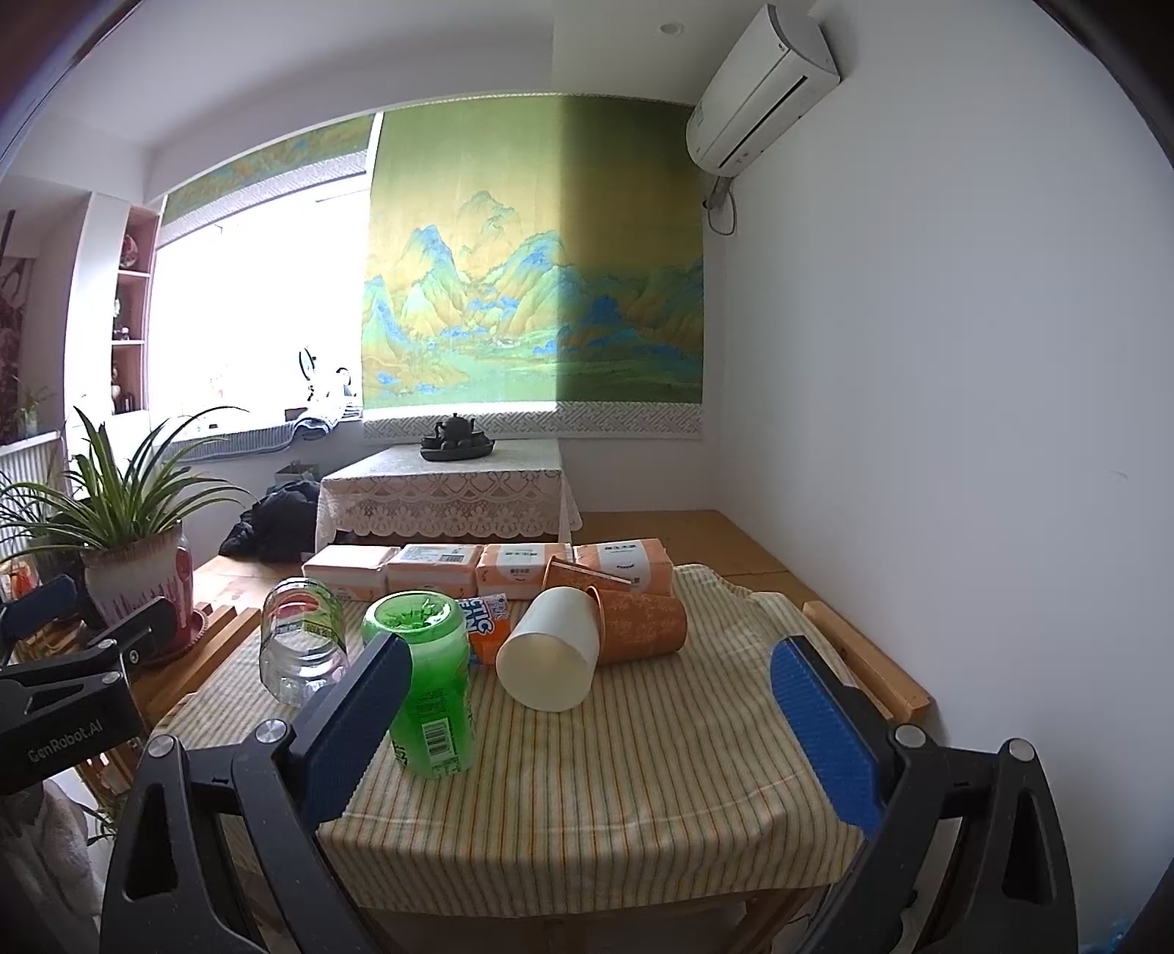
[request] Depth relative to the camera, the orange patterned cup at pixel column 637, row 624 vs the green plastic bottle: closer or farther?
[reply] Farther
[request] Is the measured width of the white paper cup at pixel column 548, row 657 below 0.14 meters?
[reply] Yes
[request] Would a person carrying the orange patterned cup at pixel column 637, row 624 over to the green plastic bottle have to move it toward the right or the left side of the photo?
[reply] Left
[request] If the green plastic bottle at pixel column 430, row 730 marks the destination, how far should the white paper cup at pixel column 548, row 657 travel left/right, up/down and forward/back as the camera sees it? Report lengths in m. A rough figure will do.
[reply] Left: 0.07 meters / down: 0.03 meters / back: 0.08 meters
